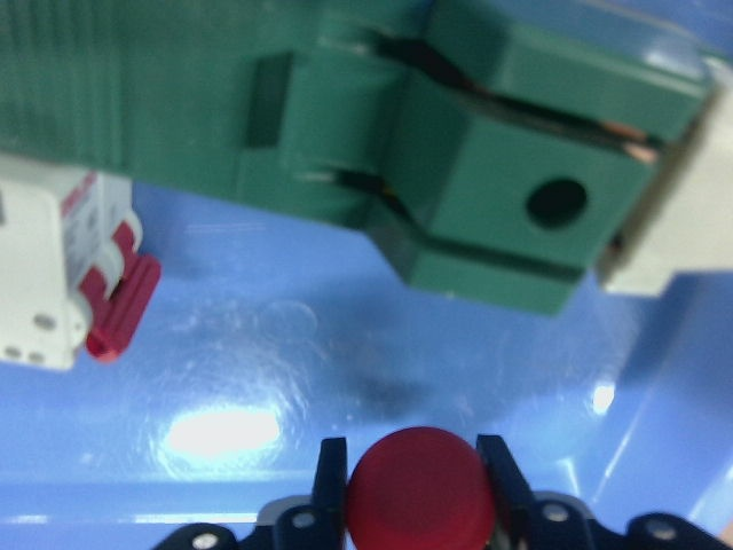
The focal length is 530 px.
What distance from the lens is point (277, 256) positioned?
0.499 ft

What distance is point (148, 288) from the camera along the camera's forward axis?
14.1cm

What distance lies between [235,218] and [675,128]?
0.106m

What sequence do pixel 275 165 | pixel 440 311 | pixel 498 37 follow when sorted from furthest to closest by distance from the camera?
pixel 440 311 > pixel 275 165 > pixel 498 37

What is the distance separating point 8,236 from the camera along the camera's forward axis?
98 mm

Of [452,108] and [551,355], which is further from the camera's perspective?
[551,355]

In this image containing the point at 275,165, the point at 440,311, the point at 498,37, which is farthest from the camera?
the point at 440,311

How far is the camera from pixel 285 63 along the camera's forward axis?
81 mm

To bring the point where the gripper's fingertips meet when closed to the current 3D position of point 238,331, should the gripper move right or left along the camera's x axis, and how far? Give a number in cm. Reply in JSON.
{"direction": "left", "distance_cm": 5.4}

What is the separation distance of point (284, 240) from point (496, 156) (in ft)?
0.287

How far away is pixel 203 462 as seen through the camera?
19.7 centimetres

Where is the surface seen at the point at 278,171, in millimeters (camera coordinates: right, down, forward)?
(-16, -18, 91)

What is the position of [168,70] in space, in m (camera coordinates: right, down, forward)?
(-0.031, -0.031, 0.082)

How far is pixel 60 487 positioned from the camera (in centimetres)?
19.1

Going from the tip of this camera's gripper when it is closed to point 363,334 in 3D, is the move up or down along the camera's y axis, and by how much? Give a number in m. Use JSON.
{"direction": "up", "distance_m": 0.039}

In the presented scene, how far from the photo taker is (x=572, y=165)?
0.074 metres

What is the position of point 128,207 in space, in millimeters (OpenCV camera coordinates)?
(-60, -16, 131)

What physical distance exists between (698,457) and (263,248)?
0.155 metres

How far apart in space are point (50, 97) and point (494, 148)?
0.229 ft

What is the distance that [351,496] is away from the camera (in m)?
0.130

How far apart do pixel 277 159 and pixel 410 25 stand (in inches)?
1.18

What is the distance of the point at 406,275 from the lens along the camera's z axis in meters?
0.083

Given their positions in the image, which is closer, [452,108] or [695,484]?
[452,108]

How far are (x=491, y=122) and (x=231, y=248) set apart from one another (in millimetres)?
99

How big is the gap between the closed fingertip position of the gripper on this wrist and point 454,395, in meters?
0.037

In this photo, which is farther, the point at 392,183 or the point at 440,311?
the point at 440,311

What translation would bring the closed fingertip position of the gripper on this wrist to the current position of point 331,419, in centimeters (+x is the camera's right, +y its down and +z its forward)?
(-2.6, -0.5, 3.3)
